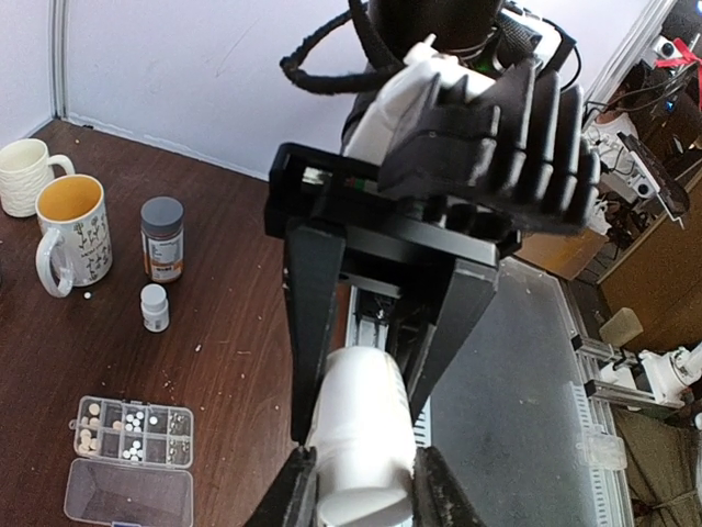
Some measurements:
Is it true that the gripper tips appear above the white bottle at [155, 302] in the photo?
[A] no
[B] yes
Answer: A
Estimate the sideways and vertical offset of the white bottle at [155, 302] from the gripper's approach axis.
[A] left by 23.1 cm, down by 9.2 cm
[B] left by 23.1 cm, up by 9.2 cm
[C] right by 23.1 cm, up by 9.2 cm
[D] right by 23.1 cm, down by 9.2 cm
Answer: A
